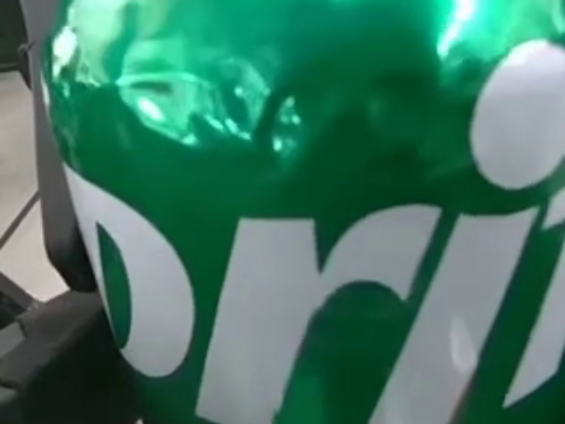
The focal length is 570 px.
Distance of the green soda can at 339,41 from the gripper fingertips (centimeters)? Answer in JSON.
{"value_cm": 6.7}
